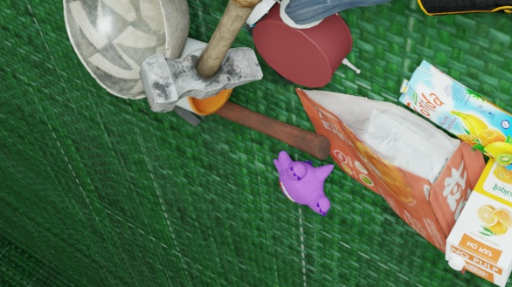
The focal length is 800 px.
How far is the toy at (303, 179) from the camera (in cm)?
103.0
